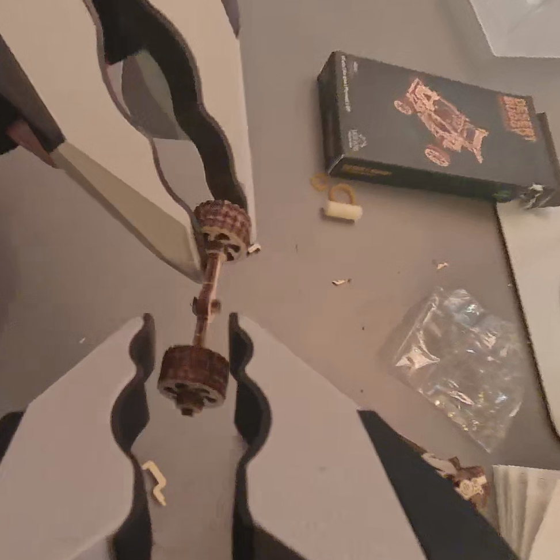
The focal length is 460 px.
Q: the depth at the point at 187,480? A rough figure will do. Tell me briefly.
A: 24cm or so.
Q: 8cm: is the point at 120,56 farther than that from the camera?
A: Yep
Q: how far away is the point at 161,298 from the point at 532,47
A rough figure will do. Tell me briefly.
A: roughly 44cm
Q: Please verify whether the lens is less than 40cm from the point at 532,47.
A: Nope
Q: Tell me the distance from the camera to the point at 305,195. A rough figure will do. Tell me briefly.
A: 36cm.
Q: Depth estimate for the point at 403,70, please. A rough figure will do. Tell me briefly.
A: Around 41cm.
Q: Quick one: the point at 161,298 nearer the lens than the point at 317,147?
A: Yep
